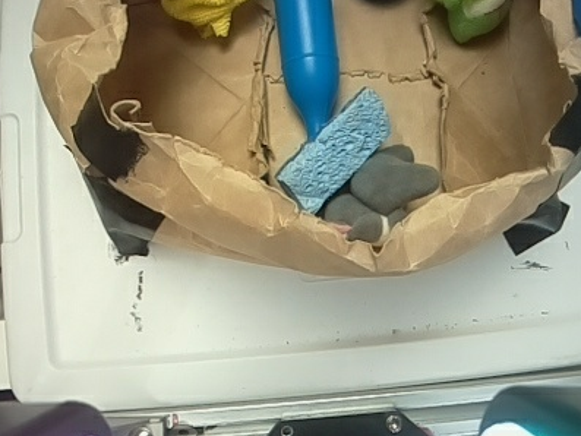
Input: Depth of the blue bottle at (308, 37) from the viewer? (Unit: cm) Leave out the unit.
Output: 27
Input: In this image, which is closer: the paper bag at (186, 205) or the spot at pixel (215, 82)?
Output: paper bag at (186, 205)
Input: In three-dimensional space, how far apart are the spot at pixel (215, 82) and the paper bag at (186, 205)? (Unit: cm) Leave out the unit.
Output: 15
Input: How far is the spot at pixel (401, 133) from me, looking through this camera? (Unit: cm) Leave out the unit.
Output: 29
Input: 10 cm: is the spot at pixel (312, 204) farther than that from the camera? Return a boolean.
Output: true
